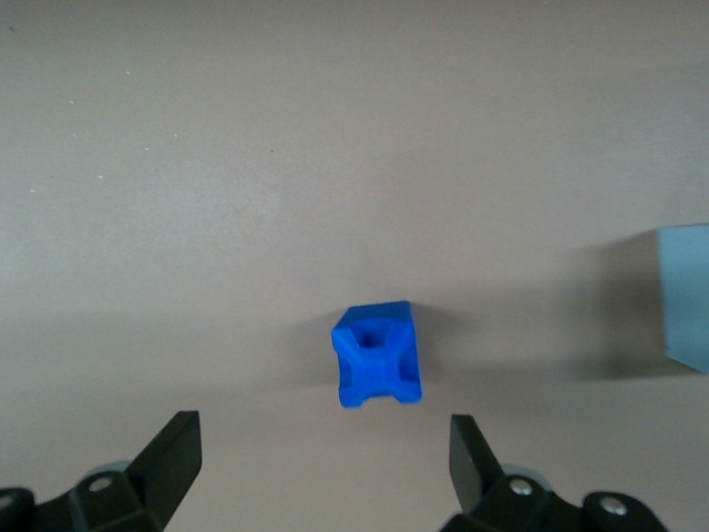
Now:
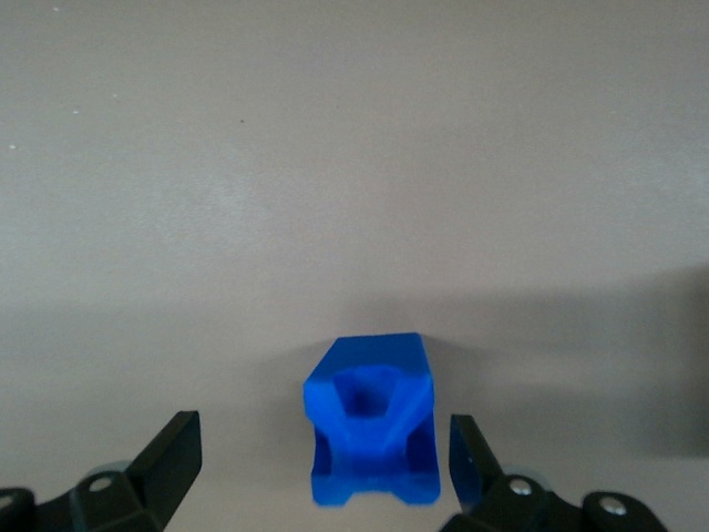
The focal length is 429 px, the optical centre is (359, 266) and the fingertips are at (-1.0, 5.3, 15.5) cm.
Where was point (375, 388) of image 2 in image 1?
[377, 331]
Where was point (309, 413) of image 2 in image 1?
[335, 348]
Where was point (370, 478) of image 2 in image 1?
[377, 387]
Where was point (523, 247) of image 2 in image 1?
[481, 235]
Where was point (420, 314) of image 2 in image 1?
[409, 287]
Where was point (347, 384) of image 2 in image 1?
[359, 329]
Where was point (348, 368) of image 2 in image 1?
[359, 321]
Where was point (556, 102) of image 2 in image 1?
[501, 128]
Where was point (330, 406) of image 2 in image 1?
[349, 342]
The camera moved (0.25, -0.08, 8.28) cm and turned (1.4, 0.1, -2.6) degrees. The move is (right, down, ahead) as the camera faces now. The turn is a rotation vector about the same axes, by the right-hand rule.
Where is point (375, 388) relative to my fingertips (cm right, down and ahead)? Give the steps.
Match in image 1: (377, 331)
Lens distortion: small
With the camera's turn undone = (377, 331) rotated by (-1.4, -0.1, 2.6) degrees = (373, 342)
Parallax in y = 342 - 388 = -46 px
Pixels from centre = 342 - 266 = 76 px
Depth = (focal length · move down - pixels from centre · move ahead) / parallax = (429 · (-0.08) - 76 · 8.28) / (-46) = (-34.32 - 629.28) / (-46) = -663.6 / (-46) = 14.4 cm
Right of the camera = (x - centre x) · depth / focal length = (375 - 359) · 14.4 / 429 = 0.5 cm
Down from the camera = (y - centre y) · depth / focal length = (388 - 266) · 14.4 / 429 = 4.1 cm
From the fingertips = (right, down, depth) - fingertips = (0.5, 4.1, 14.4) - (-1.0, 5.3, 15.5) = (1.5, -1.2, -1.1) cm
Would closing now pinch that exact spot? maybe
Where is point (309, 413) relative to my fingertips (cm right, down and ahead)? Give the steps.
Match in image 1: (335, 348)
Lens distortion: small
With the camera's turn undone = (335, 348) rotated by (-1.4, -0.1, 2.6) degrees = (330, 358)
Parallax in y = 358 - 413 = -55 px
Pixels from centre = 358 - 266 = 92 px
Depth = (focal length · move down - pixels from centre · move ahead) / parallax = (429 · (-0.08) - 92 · 8.28) / (-55) = (-34.32 - 761.76) / (-55) = -796.08 / (-55) = 14.5 cm
Right of the camera = (x - centre x) · depth / focal length = (309 - 359) · 14.5 / 429 = -1.7 cm
Down from the camera = (y - centre y) · depth / focal length = (413 - 266) · 14.5 / 429 = 5.0 cm
From the fingertips = (right, down, depth) - fingertips = (-1.7, 5.0, 14.5) - (-1.0, 5.3, 15.5) = (-0.7, -0.3, -1.0) cm
Would closing now pinch that exact spot? yes
